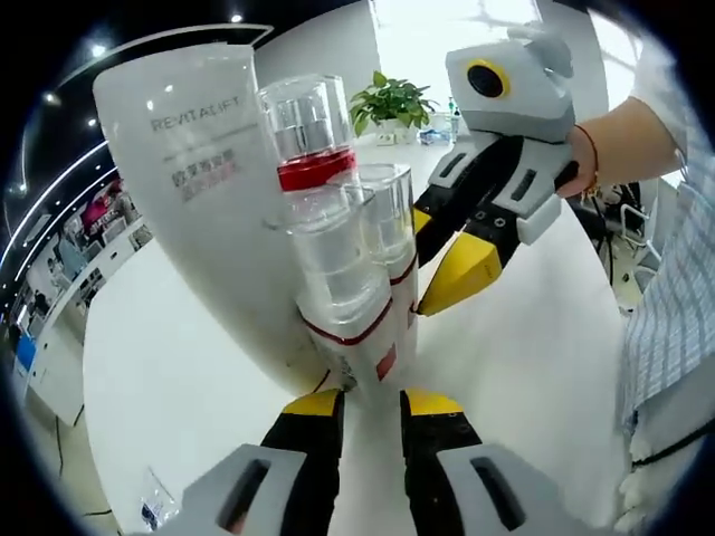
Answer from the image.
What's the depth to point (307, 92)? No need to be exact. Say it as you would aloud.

Seventy-two millimetres.

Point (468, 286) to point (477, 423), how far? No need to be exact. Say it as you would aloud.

Eighty-four millimetres.

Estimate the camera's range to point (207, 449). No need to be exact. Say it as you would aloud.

One hundred six millimetres.

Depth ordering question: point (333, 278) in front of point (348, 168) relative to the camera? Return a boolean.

True

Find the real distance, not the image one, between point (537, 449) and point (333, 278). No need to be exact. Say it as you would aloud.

One hundred fifty millimetres.

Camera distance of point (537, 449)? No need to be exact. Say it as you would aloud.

Eighty-six millimetres.

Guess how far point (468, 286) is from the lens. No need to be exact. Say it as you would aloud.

One hundred four millimetres.

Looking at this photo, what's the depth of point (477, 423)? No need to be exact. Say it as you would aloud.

One hundred eleven millimetres.

